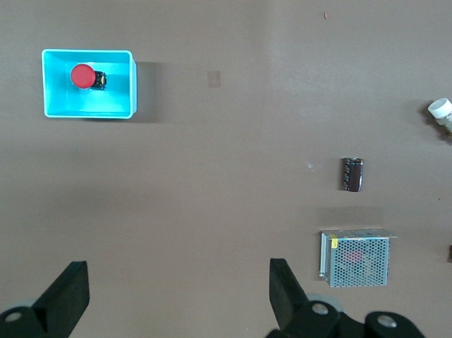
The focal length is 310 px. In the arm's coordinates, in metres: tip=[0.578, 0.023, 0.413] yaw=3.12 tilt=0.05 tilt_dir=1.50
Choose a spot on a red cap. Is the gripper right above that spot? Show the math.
Red cap: pixel (82, 74)
Where the gripper would land: (195, 152)
Gap right in the picture ≈ -0.175 m
Gap up in the picture ≈ 0.140 m
Picture right, in the arm's axes = (cos(yaw), sin(yaw)) = (cos(3.12), sin(3.12)) = (-1.000, 0.022)
Picture up, in the arm's axes = (-sin(yaw), cos(yaw)) = (-0.022, -1.000)
Move = gap right * picture right + gap up * picture up = -0.175 * (-1.000, 0.022) + 0.140 * (-0.022, -1.000) = (0.172, -0.144) m
Goal = tip + move = (0.578, 0.023) + (0.172, -0.144) = (0.750, -0.121) m
Length of the move = sqrt(0.172^2 + (-0.144)^2) = 0.224 m
Lined up (within 0.02 m)? 0.224 >= 0.02, so no
